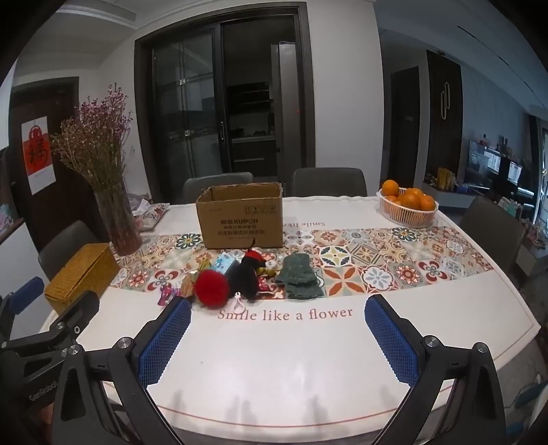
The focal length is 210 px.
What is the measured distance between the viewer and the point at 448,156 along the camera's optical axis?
6.878ft

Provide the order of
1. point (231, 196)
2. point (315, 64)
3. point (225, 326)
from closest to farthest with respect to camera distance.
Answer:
point (225, 326), point (231, 196), point (315, 64)

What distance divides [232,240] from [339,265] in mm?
299

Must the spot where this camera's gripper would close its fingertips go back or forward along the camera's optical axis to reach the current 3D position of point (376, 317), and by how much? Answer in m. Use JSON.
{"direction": "back", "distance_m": 0.034}

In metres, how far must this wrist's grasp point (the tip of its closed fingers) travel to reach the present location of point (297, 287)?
0.319

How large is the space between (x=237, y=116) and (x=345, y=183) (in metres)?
3.288

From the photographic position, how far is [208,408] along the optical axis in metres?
0.235

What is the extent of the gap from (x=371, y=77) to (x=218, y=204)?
5.342ft

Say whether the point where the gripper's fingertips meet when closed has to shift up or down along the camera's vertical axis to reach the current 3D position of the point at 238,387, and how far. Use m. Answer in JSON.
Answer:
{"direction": "down", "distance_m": 0.207}

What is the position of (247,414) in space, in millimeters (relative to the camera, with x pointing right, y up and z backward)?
(-45, -270, -231)

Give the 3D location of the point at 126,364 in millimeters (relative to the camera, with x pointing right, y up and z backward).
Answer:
(-56, -48, -52)

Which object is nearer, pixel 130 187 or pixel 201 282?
pixel 201 282

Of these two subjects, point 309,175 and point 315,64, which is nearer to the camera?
point 309,175

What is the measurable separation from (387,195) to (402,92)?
9.633 ft

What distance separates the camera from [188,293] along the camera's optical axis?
0.418 m

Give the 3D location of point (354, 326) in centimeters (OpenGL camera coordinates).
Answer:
(14.8, -17.4, -36.2)

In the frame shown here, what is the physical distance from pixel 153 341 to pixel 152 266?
1.899 ft

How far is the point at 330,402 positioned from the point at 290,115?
1922 millimetres

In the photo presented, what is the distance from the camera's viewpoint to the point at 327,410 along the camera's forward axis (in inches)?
9.04

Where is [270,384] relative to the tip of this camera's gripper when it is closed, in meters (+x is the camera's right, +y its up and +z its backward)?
(-0.012, -0.201, -0.148)

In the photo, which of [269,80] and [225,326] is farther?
[269,80]

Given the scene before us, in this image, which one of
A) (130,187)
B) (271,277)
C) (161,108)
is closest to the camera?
(271,277)

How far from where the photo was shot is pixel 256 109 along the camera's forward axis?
325.4cm

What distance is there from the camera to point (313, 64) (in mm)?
1197

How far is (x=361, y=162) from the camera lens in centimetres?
160.3

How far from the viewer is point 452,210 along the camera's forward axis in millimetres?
2106

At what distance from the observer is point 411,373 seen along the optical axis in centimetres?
5.7
